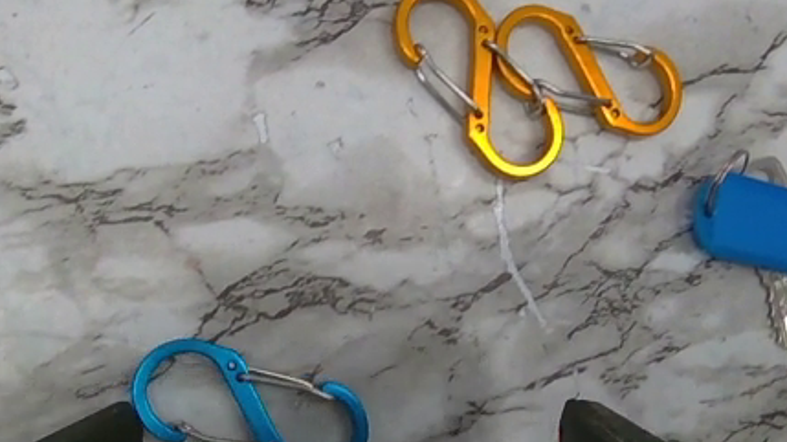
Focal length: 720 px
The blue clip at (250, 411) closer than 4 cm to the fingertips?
Yes
